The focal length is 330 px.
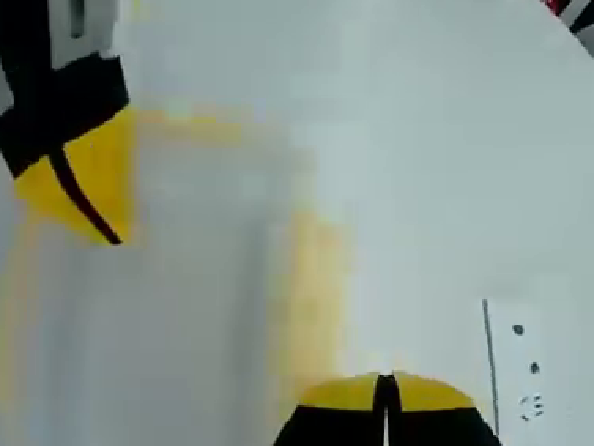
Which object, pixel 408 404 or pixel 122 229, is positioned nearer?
pixel 408 404

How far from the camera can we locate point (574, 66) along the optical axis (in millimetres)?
511

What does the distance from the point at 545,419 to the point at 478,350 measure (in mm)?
87

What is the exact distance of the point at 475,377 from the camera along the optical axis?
0.604 ft

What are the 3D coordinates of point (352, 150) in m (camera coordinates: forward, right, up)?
(0.269, 0.044, 0.060)

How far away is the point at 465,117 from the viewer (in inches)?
12.40

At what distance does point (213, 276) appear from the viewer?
0.680 ft

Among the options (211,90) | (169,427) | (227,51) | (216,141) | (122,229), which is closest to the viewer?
(169,427)

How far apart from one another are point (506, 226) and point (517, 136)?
0.476ft

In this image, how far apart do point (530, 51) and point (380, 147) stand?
504mm

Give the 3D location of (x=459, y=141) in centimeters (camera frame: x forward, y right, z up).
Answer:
(29.4, 15.7, 8.3)

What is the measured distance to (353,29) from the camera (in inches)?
14.82

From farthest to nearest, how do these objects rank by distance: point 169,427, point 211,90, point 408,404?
point 211,90 > point 169,427 > point 408,404

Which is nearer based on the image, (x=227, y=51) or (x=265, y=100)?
(x=265, y=100)

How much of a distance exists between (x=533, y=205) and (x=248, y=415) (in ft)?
1.008

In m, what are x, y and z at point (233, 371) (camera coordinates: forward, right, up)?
(0.180, -0.041, -0.085)

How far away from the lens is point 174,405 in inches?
6.53

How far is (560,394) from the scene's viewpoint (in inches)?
6.86

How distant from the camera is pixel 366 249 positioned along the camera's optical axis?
0.226 m

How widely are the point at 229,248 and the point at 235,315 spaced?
0.045m

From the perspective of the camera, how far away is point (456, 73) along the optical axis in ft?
1.183

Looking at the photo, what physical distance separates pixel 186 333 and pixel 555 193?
14.61 inches

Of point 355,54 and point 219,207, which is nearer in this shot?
point 219,207
